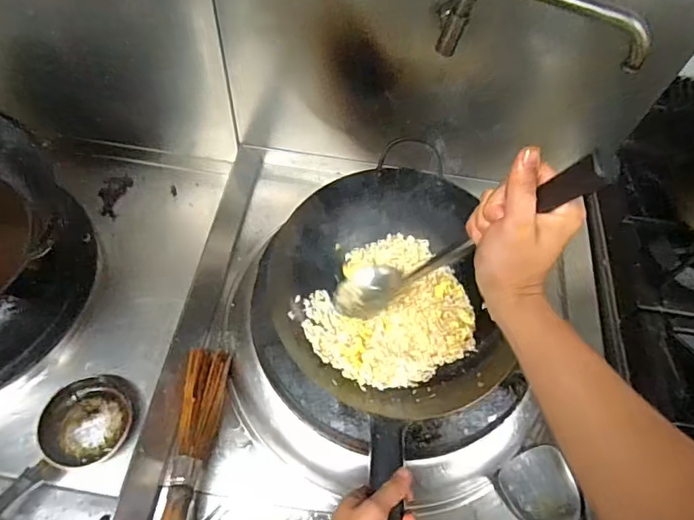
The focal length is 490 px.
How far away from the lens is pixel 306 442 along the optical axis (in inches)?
25.26

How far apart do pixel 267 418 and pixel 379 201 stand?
0.33 m

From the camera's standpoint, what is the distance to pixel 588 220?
0.81 metres

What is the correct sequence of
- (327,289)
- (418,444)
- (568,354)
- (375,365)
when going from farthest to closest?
(327,289) > (375,365) > (418,444) > (568,354)

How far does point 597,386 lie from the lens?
33.7 cm

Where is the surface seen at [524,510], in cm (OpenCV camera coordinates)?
(22.4, 31.7, 61.5)

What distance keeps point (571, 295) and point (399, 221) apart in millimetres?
300

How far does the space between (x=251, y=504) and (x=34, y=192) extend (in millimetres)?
556

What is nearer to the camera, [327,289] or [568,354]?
[568,354]

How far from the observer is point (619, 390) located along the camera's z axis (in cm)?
33.2

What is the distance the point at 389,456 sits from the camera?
0.52m

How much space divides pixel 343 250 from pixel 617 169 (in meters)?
0.44

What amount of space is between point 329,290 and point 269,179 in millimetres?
294

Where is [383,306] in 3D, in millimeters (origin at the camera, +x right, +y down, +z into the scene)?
(50, 65, 684)

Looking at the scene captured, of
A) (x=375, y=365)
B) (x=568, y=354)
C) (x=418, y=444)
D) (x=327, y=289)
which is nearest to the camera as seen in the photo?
(x=568, y=354)

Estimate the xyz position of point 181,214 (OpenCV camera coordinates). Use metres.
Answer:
(-0.301, -0.082, 0.878)

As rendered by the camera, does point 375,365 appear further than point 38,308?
No

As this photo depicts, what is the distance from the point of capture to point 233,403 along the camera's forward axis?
2.154ft

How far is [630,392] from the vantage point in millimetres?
333

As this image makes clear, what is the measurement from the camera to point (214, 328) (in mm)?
712

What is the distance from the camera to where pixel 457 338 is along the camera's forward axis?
65.2 cm

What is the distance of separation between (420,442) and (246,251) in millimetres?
405
